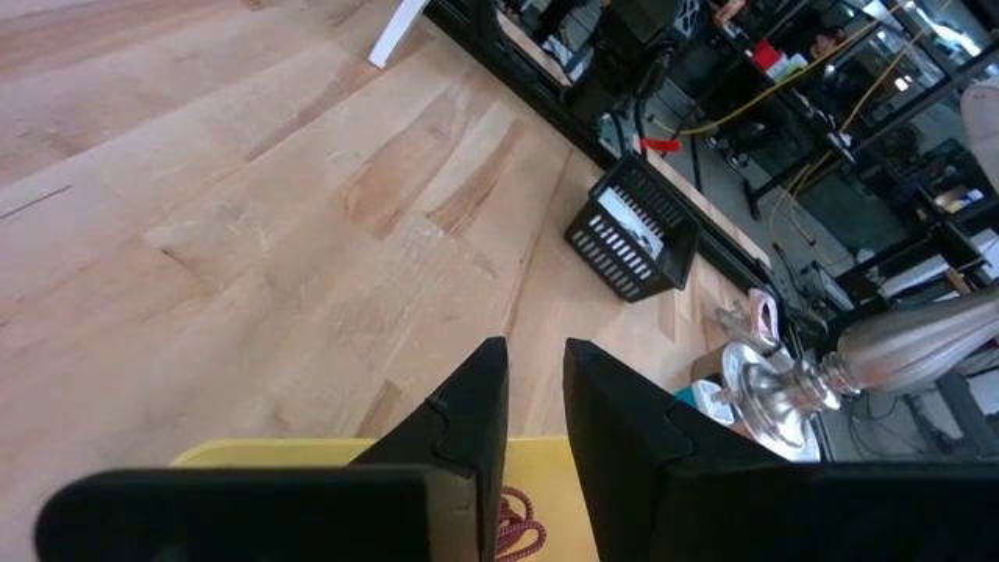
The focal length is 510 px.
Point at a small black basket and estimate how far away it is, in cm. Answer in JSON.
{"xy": [640, 273], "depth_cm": 43.7}
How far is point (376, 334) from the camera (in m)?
0.280
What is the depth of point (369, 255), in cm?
30.8
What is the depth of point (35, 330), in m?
0.187
